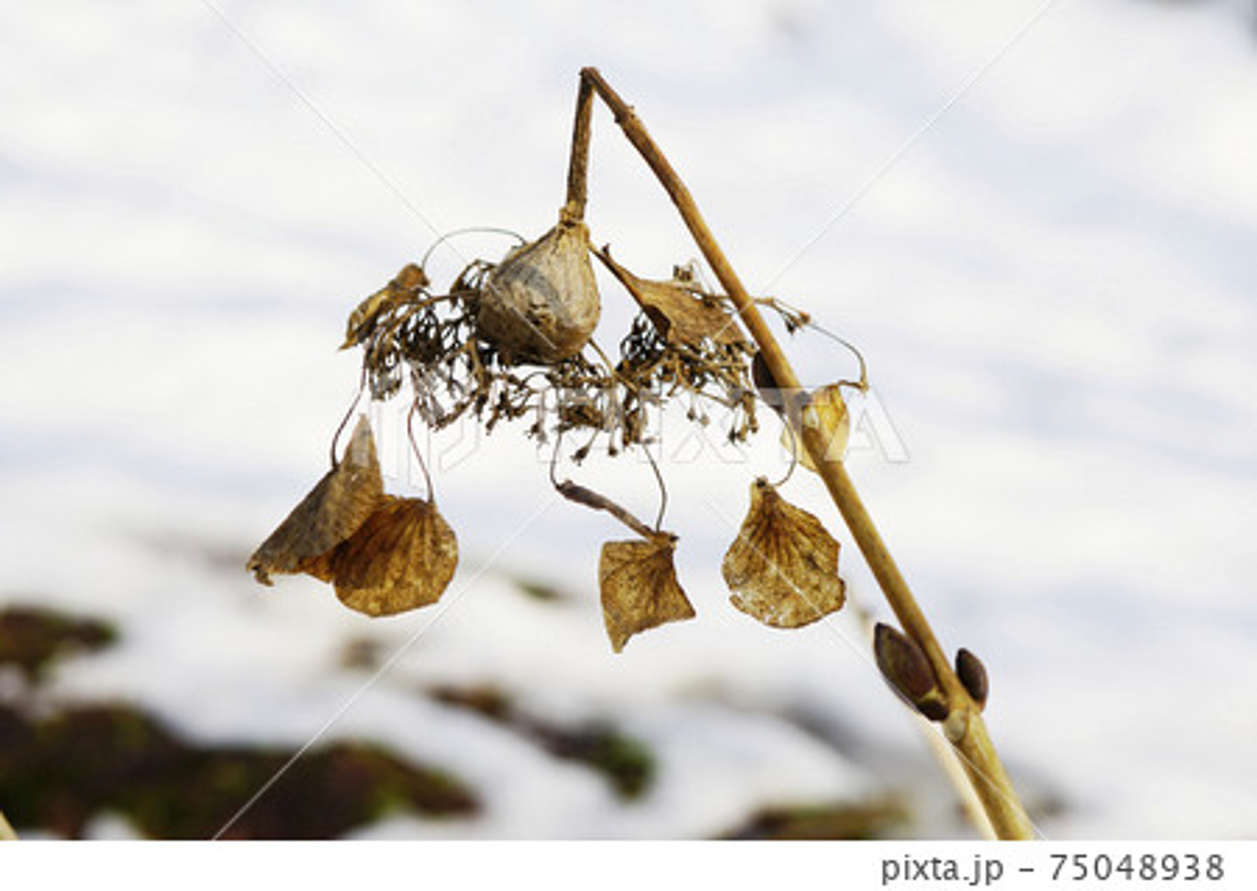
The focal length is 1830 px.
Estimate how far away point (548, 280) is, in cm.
22.9
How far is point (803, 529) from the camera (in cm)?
23.9
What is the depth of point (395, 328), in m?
0.24
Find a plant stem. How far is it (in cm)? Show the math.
Pixel: (833, 481)
Edges: (587, 68), (1029, 833)
Size in the image = √((1029 - 587)² + (833 - 68)²) = 884 px
Actual size ≈ 11.0 cm
Depth = focal length × actual size / size in the image = 1830 × 11.0 / 884 = 22.8 cm
